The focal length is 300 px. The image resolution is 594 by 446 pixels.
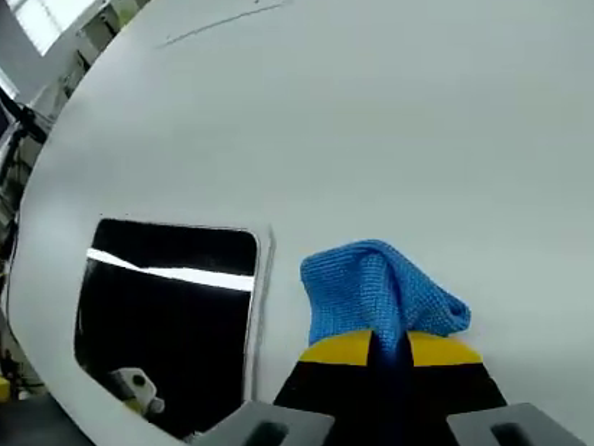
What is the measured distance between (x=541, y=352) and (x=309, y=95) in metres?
0.244

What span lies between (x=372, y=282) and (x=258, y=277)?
0.087 metres

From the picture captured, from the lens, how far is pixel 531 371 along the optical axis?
106mm

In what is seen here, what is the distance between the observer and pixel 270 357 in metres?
0.163

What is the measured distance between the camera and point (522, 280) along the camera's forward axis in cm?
12.5

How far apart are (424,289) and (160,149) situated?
0.279 meters

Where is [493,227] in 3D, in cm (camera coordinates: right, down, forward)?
(10.8, 0.4, 14.2)

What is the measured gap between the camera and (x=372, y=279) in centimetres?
11.4

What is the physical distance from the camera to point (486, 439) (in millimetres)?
44

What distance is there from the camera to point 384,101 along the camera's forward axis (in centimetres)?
20.5

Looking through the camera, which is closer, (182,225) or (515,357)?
(515,357)

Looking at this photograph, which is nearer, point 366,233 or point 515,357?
point 515,357

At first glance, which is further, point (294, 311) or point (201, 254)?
point (201, 254)

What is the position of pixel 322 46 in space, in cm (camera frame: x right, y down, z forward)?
(1.7, -17.1, 26.1)

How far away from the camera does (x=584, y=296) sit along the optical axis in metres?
0.105

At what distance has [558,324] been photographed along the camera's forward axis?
4.24 inches

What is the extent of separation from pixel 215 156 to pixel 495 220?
213 millimetres

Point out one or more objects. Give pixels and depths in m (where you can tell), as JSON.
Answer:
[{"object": "blue cleaning cloth", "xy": [379, 290], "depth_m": 0.110}, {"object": "mirror", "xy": [169, 322]}]
